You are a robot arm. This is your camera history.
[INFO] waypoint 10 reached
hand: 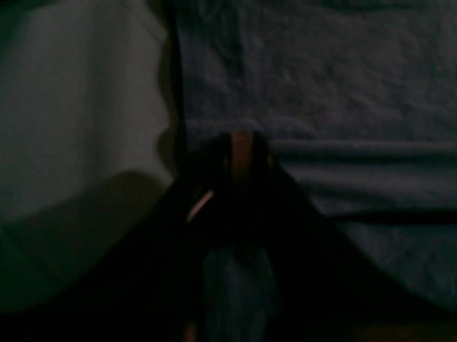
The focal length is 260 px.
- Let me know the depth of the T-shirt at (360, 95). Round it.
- ~17 centimeters
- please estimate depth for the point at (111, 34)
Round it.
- ~17 centimeters
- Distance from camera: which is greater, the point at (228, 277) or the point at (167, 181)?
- The point at (167, 181)
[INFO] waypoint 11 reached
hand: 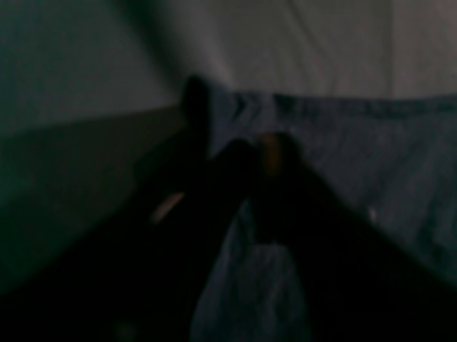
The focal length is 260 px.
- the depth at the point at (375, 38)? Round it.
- ~13 centimeters
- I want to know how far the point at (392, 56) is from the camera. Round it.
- ~14 centimeters
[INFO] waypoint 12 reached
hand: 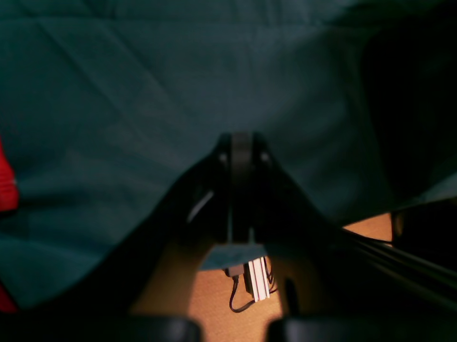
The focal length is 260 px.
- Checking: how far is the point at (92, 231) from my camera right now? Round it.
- ~19 centimeters
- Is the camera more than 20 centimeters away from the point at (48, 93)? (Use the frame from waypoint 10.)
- No
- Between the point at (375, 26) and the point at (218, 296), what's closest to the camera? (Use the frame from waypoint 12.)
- The point at (375, 26)
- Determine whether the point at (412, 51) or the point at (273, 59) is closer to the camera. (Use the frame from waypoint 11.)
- The point at (273, 59)
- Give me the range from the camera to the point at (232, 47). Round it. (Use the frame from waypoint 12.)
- ~20 centimeters
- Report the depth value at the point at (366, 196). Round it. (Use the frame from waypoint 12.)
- ~23 centimeters
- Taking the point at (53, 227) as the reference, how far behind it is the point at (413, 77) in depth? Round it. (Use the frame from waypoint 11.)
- ~4 centimeters
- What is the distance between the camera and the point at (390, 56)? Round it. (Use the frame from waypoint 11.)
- ~14 centimeters
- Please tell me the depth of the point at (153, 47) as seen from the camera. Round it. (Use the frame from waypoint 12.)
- ~19 centimeters
